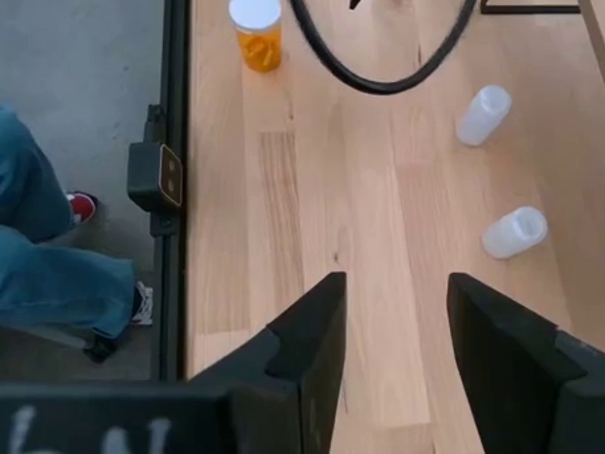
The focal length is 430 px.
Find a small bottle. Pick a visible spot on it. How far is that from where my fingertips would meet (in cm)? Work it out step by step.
Where the fingertips would meet: at (405, 289), depth: about 10.9 cm
Small bottle: at (253, 4), depth: about 37.4 cm
Ahead = object depth - fingertip depth = 37.4 - 10.9 = 26.5 cm
Right of the fingertips: about -10.6 cm
Down from the fingertips: about -20.2 cm
Distance = sqrt(ahead^2 + right^2 + down^2) = sqrt(26.5^2 + (-10.6)^2 + (-20.2)^2) = 35.0 cm
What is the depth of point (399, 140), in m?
0.42
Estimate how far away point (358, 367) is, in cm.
35.7
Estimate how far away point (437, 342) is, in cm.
37.0
